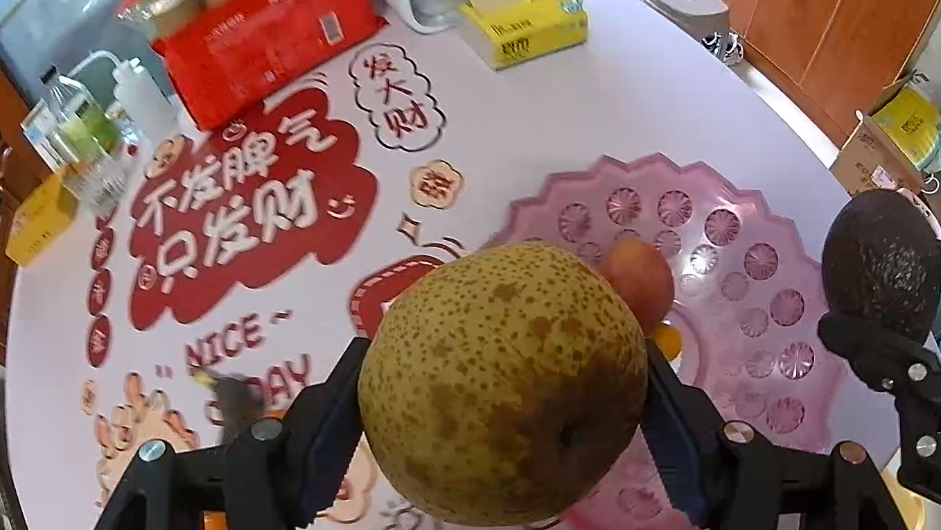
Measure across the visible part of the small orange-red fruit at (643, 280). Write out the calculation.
True size ≈ 6.1 cm
Opposite edges: (614, 240), (667, 313)
Apparent size = √((667 − 614)² + (313 − 240)²) = 90 px
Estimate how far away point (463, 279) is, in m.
0.085
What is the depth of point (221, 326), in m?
0.325
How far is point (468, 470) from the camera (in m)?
0.067
